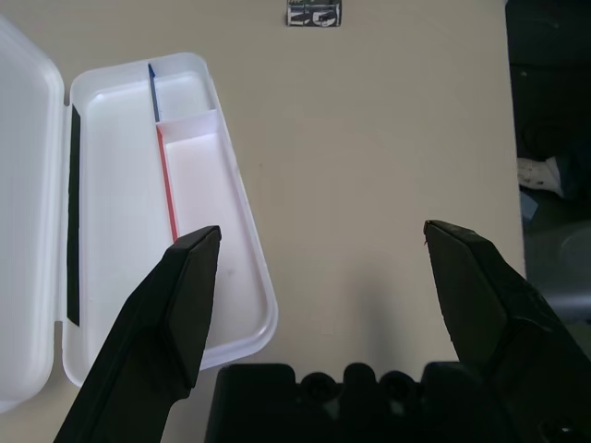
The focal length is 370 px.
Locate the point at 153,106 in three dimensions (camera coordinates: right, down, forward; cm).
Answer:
(-8.9, -7.3, 22.7)

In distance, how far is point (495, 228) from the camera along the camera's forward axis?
0.190 meters

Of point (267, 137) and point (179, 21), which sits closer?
point (267, 137)

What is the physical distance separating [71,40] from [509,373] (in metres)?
0.331

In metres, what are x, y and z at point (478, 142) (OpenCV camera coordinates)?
(0.113, -0.050, 0.223)

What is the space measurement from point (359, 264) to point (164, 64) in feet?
0.611

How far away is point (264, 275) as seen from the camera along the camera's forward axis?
166 mm

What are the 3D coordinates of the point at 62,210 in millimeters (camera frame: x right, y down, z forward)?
(-119, -6, 185)

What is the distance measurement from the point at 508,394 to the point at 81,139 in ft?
0.783

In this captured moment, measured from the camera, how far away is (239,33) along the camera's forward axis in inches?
10.98

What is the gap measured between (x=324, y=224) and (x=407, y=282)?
0.049 m

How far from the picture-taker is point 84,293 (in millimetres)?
168

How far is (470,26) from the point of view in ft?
0.954

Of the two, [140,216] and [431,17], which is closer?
[140,216]

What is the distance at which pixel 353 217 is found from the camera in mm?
189

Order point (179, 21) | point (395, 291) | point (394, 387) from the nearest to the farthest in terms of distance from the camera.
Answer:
point (394, 387)
point (395, 291)
point (179, 21)

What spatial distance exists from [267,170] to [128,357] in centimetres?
14.4

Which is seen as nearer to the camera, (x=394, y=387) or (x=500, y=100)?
(x=394, y=387)

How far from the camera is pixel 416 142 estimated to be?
0.729ft

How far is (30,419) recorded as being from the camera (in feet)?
0.461

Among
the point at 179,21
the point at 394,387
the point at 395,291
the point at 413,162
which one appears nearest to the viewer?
the point at 394,387

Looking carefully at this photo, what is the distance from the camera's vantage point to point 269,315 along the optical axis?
158mm

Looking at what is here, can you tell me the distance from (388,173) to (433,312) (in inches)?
3.23
